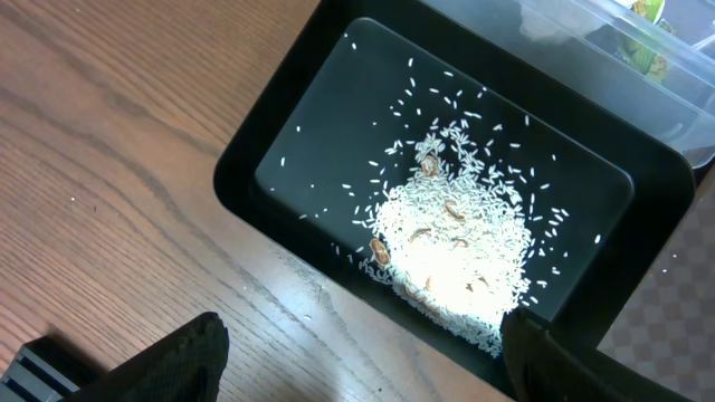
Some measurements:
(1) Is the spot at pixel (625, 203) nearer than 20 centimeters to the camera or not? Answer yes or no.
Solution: no
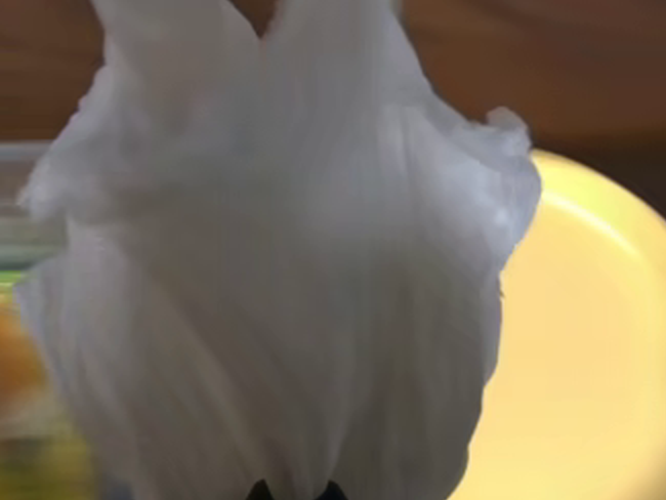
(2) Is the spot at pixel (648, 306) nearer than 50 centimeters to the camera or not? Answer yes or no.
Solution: yes
